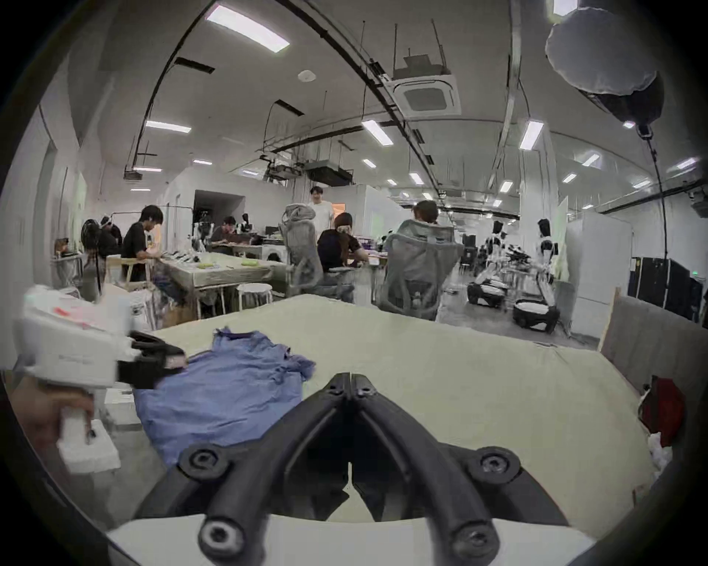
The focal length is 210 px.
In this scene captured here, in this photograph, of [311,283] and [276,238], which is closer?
[311,283]

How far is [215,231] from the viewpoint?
3145mm

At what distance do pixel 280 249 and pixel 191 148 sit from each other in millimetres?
6248

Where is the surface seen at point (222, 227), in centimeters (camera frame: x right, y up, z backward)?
(-228.5, 97.9, -312.2)

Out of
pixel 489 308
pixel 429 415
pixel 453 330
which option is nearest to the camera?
pixel 429 415

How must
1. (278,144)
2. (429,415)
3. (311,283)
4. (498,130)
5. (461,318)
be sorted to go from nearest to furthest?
1. (429,415)
2. (311,283)
3. (461,318)
4. (498,130)
5. (278,144)

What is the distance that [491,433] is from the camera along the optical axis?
337mm

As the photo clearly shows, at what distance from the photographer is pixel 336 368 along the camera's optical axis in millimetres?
616

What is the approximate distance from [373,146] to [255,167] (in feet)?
14.719

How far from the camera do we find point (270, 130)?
5.650m

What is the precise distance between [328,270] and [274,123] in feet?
22.526

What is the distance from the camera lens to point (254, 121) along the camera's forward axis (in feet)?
16.301

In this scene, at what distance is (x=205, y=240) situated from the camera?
4.405 metres

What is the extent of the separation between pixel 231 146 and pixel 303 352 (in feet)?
27.362

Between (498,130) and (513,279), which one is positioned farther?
(498,130)

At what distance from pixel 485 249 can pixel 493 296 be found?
2.947 feet

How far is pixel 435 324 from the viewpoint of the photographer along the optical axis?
3.485 feet

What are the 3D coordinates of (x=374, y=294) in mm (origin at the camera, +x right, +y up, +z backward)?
(167, -88, -1677)

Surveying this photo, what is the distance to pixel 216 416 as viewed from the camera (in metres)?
0.333

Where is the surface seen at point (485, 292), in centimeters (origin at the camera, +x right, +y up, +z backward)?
(226.9, -15.0, -316.0)

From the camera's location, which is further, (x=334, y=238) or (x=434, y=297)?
(x=334, y=238)

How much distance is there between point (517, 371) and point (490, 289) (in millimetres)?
3153

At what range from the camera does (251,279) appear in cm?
189.3
